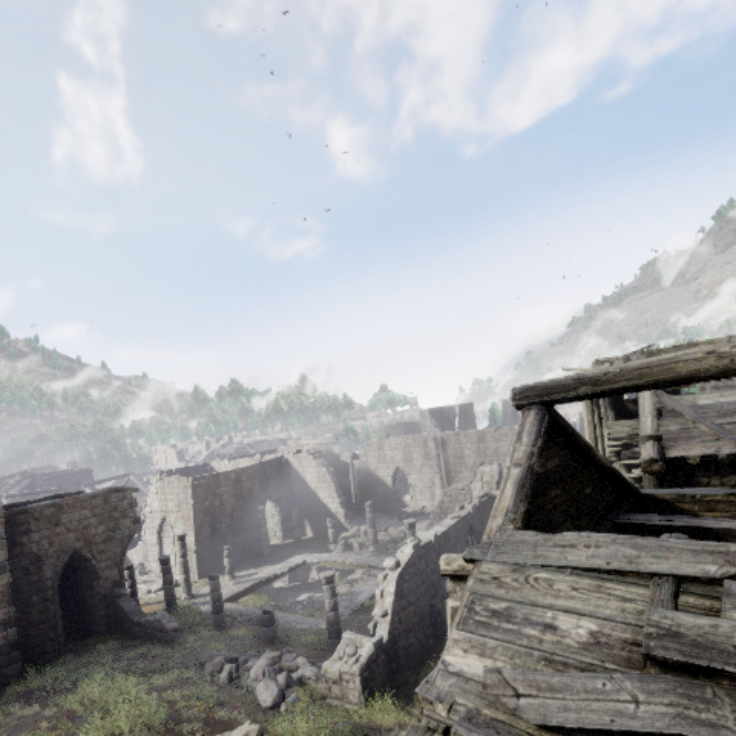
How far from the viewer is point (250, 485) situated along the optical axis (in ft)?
124

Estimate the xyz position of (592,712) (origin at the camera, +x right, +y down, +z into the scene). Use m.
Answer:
(1.79, 2.78, 3.89)

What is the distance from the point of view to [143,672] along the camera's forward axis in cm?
1585

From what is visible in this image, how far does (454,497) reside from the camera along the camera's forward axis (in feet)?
109

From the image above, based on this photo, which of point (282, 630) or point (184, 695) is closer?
point (184, 695)

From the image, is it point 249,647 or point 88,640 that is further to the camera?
point 88,640

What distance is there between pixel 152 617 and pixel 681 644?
22.0m

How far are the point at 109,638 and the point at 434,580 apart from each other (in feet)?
47.1

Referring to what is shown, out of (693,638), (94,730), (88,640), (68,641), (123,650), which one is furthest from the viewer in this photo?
(68,641)

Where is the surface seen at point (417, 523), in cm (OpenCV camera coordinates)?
(399, 1301, 3986)

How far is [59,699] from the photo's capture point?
13.8 m

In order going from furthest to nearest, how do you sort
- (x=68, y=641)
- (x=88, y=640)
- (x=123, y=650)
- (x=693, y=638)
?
(x=68, y=641) → (x=88, y=640) → (x=123, y=650) → (x=693, y=638)

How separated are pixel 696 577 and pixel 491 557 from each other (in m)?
2.01

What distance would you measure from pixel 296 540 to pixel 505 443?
18807 mm

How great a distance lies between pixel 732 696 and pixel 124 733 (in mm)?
12922

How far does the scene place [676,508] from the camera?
10.9m

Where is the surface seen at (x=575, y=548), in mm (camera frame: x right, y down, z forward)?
(2226, 1979, 5335)

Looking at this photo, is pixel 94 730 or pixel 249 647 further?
pixel 249 647

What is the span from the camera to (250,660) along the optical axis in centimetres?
1655

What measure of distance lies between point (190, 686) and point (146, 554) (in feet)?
79.7

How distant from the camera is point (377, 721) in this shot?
499 inches

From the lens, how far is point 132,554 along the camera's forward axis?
1441 inches

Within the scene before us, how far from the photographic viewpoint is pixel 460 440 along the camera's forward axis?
43.3m
